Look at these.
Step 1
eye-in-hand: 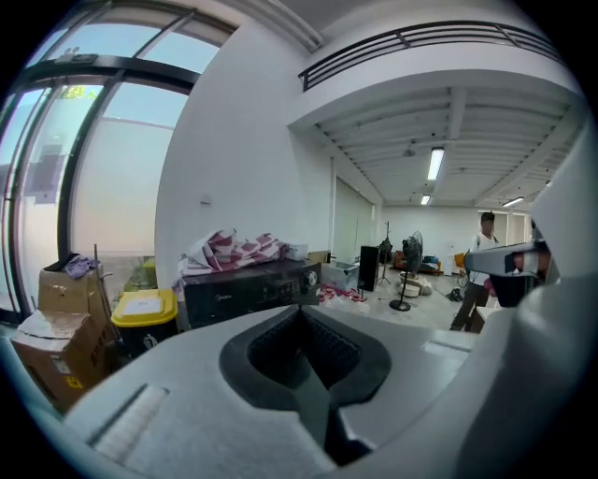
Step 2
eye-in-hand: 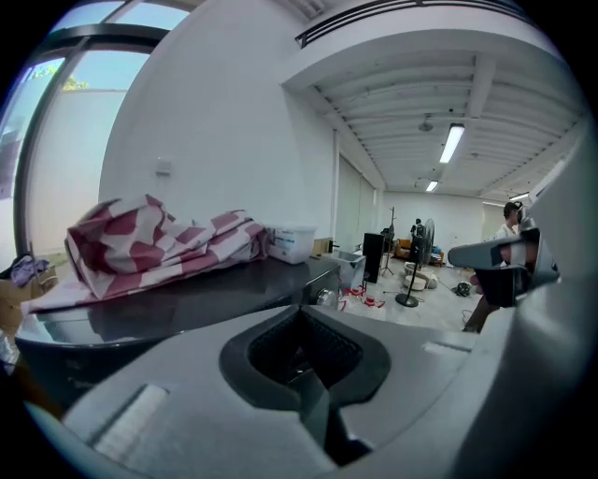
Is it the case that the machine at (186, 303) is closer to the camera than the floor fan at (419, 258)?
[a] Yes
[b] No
a
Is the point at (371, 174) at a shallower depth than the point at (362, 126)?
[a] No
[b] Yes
a
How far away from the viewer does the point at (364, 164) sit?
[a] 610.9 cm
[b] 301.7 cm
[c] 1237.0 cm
b
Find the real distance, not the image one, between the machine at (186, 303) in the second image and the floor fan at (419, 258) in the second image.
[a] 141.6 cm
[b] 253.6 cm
b
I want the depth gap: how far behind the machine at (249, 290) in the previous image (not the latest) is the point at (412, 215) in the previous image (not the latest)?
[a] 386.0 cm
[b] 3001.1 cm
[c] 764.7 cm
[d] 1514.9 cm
a
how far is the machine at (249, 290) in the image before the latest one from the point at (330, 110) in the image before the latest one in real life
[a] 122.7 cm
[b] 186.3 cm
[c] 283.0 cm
b
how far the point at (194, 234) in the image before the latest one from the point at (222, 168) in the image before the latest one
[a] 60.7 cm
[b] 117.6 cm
a
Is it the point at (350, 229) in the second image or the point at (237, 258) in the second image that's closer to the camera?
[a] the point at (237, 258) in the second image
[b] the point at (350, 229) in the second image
a
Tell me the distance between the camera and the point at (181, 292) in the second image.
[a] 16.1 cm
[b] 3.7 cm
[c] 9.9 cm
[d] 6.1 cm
a
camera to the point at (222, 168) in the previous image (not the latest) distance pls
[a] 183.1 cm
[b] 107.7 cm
b
